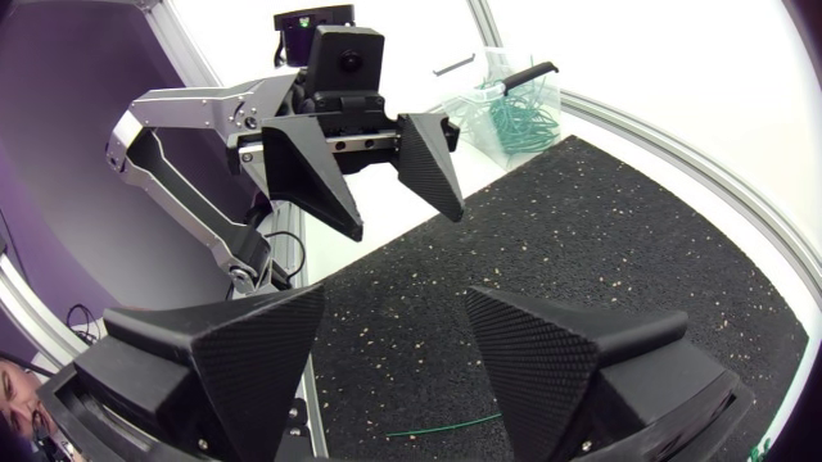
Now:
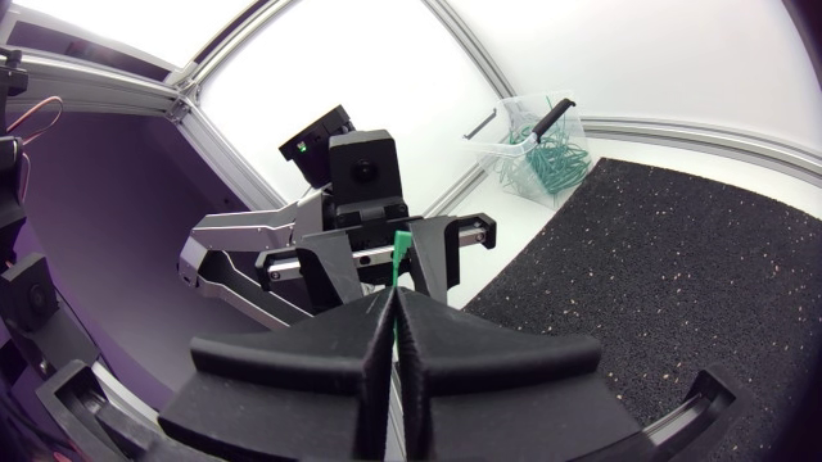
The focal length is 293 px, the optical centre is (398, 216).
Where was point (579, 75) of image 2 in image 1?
[574, 48]
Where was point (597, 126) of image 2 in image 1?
[577, 104]
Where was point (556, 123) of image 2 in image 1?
[532, 84]
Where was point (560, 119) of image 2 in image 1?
[537, 83]
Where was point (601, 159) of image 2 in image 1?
[571, 136]
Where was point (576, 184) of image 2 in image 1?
[536, 151]
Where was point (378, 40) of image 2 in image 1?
out of view
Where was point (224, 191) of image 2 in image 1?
hidden
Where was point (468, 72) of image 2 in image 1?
[458, 12]
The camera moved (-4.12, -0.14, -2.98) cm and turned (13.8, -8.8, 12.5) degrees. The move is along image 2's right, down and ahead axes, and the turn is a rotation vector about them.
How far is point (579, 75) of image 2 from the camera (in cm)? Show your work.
Same point in image 1: (574, 48)
Lens distortion: too large to triangulate
Depth ≈ 52.1 cm
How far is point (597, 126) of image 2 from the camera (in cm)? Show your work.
Same point in image 1: (577, 104)
Lens distortion: too large to triangulate
Depth ≈ 54.3 cm
